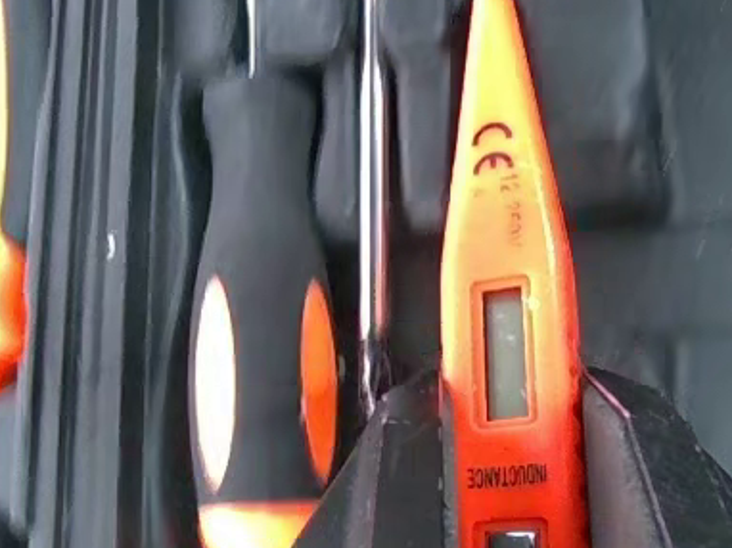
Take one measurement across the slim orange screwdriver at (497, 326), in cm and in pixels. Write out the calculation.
Actual size ≈ 1.7 cm
Edges: (442, 329), (576, 322)
Apparent size = sqrt((576 - 442)^2 + (329 - 322)^2) = 134 px
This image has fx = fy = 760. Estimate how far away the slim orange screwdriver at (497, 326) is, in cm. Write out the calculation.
Depth = focal length * actual size / apparent size = 760 * 1.7 / 134 = 9.6 cm
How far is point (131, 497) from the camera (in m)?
0.118
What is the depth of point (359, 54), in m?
0.122
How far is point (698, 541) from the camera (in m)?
0.065
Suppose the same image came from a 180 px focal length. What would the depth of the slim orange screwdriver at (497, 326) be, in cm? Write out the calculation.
Depth = focal length * actual size / apparent size = 180 * 1.7 / 134 = 2.3 cm
